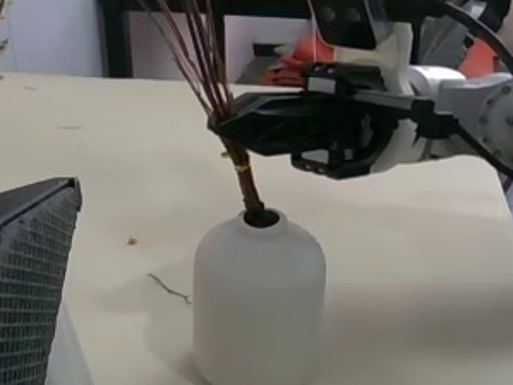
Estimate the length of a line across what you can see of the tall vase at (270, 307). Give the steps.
Actual size ≈ 6.8 cm
Endpoints: (194, 307), (321, 307)
Apparent size = 321 - 194 = 127 px
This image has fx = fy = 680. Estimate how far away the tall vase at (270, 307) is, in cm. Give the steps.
Depth = focal length * actual size / apparent size = 680 * 6.8 / 127 = 36.4 cm
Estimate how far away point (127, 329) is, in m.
0.436
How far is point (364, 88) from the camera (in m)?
0.369
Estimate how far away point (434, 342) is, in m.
0.423
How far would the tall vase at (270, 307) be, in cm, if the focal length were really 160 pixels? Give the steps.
Depth = focal length * actual size / apparent size = 160 * 6.8 / 127 = 8.6 cm
